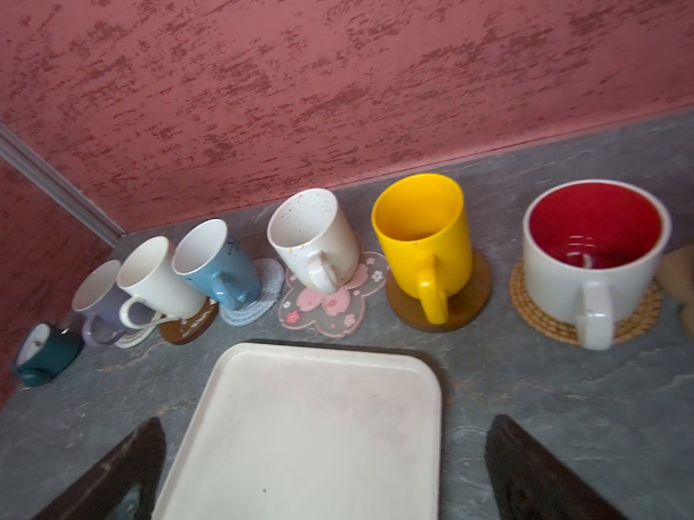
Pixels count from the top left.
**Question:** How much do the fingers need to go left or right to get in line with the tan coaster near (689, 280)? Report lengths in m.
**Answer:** right 0.297 meters

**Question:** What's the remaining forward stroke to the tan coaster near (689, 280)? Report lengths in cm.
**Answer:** 16.8 centimeters

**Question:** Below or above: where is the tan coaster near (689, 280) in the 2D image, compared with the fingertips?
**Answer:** above

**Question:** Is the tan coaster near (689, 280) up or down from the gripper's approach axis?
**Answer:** down

